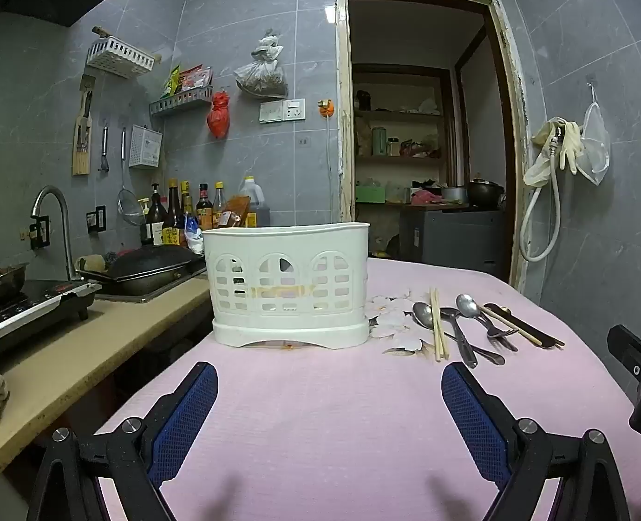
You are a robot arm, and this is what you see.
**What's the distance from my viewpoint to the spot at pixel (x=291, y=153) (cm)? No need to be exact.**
98 centimeters.

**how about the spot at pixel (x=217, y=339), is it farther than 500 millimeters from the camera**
No.

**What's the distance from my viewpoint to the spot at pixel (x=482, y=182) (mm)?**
1309 millimeters.

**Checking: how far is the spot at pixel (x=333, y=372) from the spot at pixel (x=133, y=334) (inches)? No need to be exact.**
11 inches.

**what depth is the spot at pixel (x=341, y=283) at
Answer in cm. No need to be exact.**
29 centimeters.

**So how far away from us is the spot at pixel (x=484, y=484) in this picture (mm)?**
107 millimeters.

